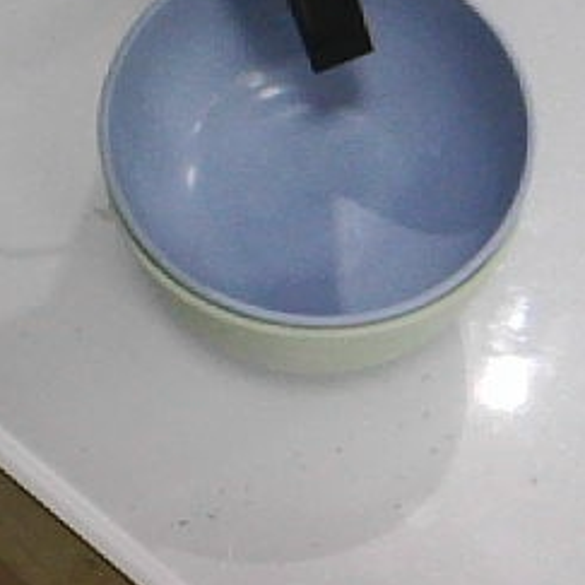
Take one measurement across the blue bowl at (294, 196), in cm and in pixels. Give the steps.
Real span ≈ 13.3 cm
Edge pixels: (102, 144), (528, 134)
Apparent span = √((528 - 102)² + (144 - 134)²) = 426 px
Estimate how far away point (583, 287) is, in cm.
43.4
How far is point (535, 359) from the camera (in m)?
0.418
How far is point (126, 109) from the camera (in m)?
0.375
